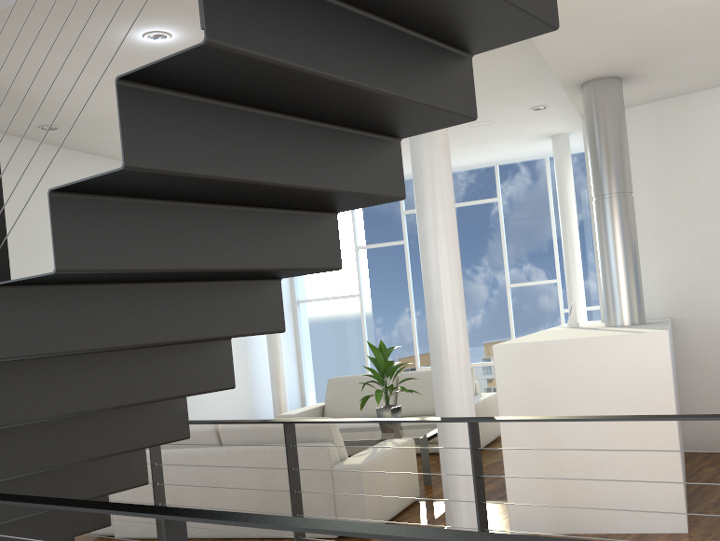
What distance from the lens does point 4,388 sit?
2.09 m

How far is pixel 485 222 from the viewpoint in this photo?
8188mm

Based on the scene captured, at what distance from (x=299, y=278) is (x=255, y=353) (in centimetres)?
120

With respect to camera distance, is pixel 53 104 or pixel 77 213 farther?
pixel 53 104

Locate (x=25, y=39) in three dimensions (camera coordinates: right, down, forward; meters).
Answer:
(-1.49, -1.03, 3.82)

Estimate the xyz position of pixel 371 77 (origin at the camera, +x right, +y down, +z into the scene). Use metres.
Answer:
(0.02, -0.41, 1.78)

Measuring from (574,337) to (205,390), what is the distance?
179cm

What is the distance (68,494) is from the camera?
8.93 ft

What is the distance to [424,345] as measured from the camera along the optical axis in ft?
27.5

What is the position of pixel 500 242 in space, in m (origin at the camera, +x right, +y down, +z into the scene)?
(1.39, -0.27, 8.13)

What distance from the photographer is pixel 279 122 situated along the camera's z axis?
191 centimetres

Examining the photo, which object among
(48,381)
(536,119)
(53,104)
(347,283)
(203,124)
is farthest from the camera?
(347,283)

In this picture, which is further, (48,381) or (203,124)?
(48,381)

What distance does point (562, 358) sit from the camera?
353 centimetres

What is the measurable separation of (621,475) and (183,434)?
6.05ft

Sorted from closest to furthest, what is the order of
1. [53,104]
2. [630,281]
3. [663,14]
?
1. [663,14]
2. [630,281]
3. [53,104]

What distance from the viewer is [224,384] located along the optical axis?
8.72 ft

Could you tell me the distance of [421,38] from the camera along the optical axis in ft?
6.44

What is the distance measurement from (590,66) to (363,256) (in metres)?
4.62

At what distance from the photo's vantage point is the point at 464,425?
2974 mm

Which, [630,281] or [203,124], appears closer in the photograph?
[203,124]

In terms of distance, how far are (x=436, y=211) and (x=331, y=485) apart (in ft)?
5.03

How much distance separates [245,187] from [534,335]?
279cm
